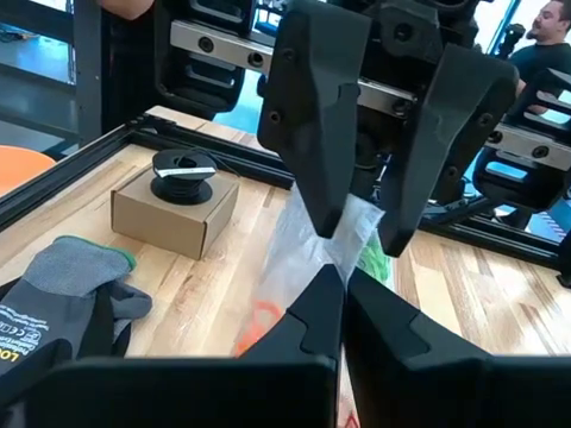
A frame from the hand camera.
delta depth pixel (491, 246) vs pixel (230, 197)? Measure in inches. around 5.4 inches
What depth would a depth sensor at the camera report for pixel (529, 193)? Measure in inches. around 6.8 inches
How much is the distance from pixel (27, 24) to pixel (529, 193)? Measure in inches. around 79.4 inches
How far does the camera sit from pixel (10, 119)? Measure in inches. around 61.9 inches
What's the length of the vector from pixel (99, 109) to pixel (491, 246)? Measure in inches. around 44.1 inches
Give me the range from the camera to pixel (27, 24). Measure in inches. around 64.1 inches
Compare pixel (99, 109) with pixel (459, 339): which one is closer to the camera? pixel (459, 339)
